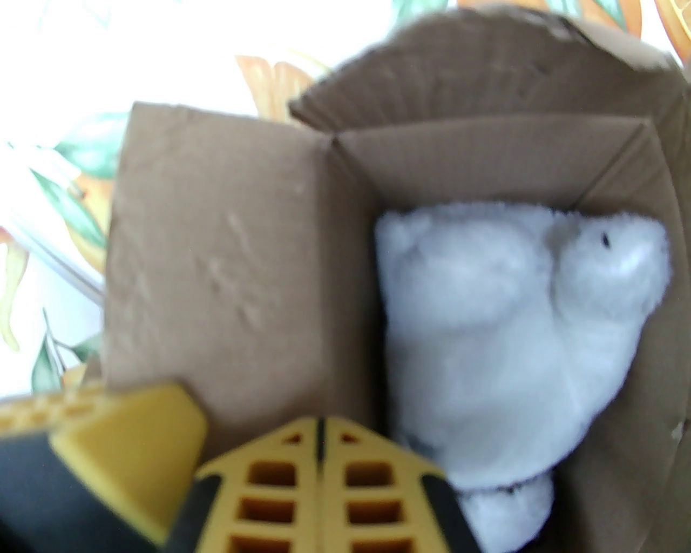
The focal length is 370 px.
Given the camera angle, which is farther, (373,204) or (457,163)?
(373,204)

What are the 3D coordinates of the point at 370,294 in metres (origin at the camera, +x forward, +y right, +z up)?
(0.137, 0.018, -0.013)

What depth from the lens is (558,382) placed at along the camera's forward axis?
10.0 cm

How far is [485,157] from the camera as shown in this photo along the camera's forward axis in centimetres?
12.0

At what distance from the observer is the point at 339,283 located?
118 mm

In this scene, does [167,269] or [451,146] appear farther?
[451,146]

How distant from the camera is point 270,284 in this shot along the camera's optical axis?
99mm

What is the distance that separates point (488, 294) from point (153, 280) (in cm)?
9.3

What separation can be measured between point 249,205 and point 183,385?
0.052 m

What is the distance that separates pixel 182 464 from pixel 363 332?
0.261 feet

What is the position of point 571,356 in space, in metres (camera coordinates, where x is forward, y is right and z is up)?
(0.098, 0.086, -0.034)

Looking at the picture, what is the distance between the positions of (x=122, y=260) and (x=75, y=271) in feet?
2.230

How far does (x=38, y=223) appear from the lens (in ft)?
1.681

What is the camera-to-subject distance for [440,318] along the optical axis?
108mm

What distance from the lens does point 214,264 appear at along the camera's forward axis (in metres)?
0.091

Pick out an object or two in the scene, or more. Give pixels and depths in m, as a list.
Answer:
- toy (512, 324): 0.101 m

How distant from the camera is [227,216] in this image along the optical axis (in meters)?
0.095

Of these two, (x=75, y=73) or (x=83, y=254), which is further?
(x=83, y=254)
